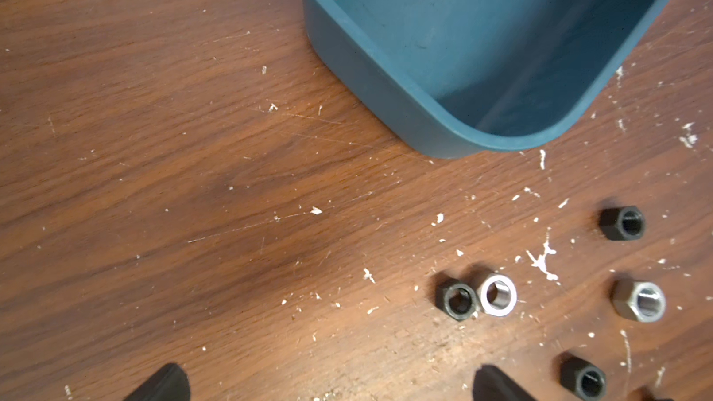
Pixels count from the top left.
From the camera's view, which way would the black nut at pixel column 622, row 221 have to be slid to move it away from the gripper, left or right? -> right
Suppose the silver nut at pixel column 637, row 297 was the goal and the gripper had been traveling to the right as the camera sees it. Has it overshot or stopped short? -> stopped short
